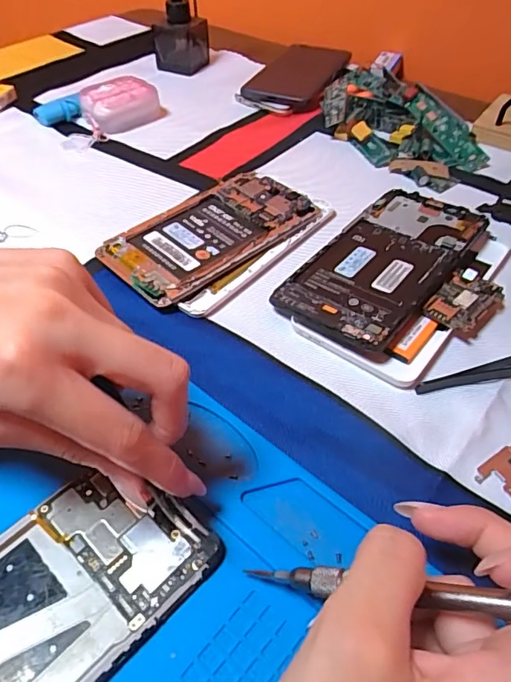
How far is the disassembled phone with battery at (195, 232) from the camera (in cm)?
34.0
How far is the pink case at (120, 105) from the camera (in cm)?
46.4
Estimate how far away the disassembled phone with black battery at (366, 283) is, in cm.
31.7
